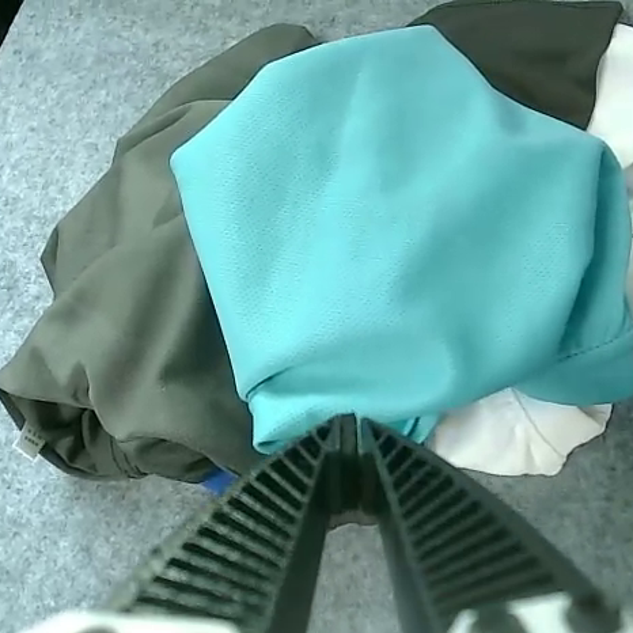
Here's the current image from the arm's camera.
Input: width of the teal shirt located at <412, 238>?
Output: approximately 15.6 cm
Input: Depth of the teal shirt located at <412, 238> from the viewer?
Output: approximately 19.8 cm
